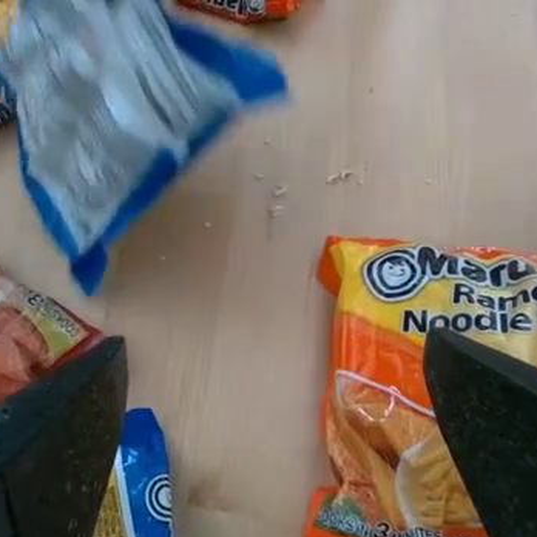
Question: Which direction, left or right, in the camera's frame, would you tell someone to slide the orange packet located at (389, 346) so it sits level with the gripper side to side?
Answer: Left.

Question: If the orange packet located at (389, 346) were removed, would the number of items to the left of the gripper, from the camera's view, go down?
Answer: No.

